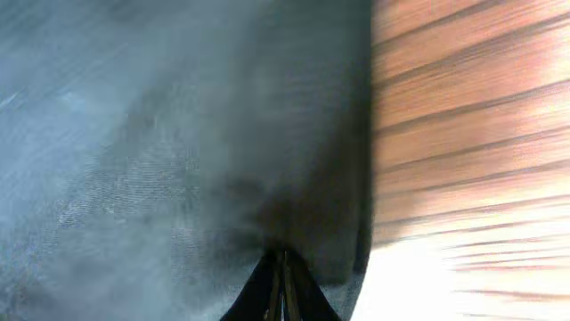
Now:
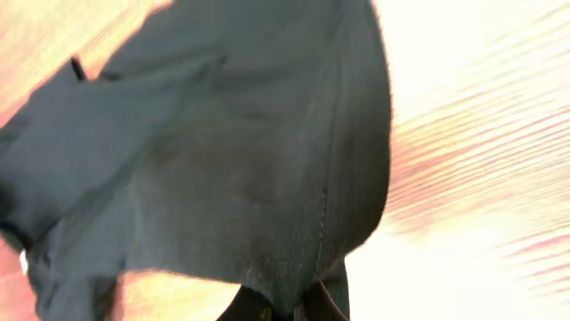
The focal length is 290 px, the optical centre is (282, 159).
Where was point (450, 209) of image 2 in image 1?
out of view
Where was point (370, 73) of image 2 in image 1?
out of view
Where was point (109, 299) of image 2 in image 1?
out of view
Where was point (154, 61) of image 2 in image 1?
out of view
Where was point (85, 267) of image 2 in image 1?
out of view
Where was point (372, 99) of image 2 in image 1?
out of view
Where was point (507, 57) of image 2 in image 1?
out of view
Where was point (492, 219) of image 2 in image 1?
out of view
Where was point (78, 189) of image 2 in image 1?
out of view
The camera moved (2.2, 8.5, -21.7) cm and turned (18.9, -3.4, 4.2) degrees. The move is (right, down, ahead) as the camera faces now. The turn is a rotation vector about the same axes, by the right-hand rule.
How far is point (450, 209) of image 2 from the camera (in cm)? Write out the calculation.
Same point in image 1: out of view, so can't triangulate
Depth by eye ≈ 25.9 cm
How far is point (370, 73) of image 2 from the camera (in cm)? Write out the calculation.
Same point in image 1: out of view, so can't triangulate
Depth by eye ≈ 26.4 cm
